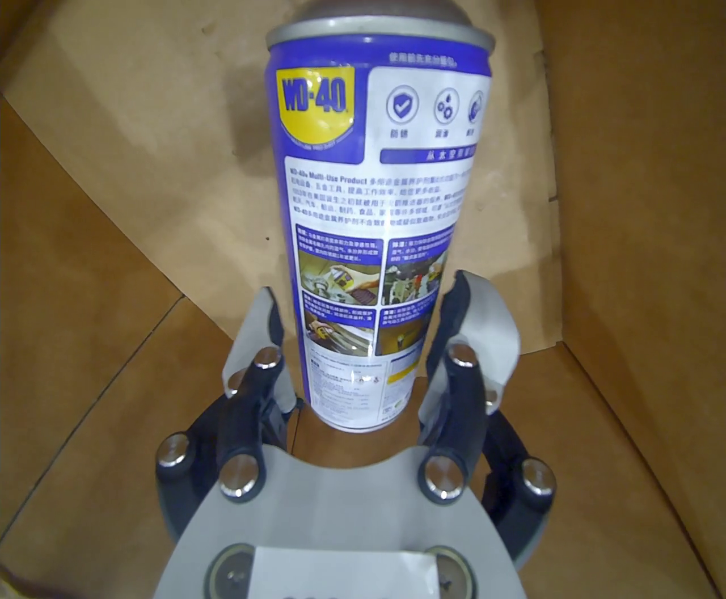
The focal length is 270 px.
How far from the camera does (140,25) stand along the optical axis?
9.4 cm

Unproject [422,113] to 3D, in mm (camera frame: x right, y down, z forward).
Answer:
(16, -40, 61)

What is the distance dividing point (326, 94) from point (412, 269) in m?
0.052

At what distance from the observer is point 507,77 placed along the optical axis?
10.3 centimetres

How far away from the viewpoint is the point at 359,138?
0.064m

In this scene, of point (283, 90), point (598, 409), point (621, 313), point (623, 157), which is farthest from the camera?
point (598, 409)

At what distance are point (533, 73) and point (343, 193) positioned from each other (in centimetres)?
10.4

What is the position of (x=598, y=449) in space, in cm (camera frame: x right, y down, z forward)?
(13.9, 9.1, 13.8)

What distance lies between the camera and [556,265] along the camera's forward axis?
15.2 centimetres

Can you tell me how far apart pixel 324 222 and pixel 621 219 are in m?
0.117

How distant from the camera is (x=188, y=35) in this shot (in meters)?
0.098

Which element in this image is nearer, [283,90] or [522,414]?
[283,90]

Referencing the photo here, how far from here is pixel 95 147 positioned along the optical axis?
4.89 inches

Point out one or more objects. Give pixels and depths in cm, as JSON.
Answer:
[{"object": "can", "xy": [375, 170], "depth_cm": 6.7}]

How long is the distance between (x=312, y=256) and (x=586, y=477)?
0.186 metres

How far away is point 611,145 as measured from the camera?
0.293 ft

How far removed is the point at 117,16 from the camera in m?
0.091

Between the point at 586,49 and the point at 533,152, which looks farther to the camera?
the point at 533,152
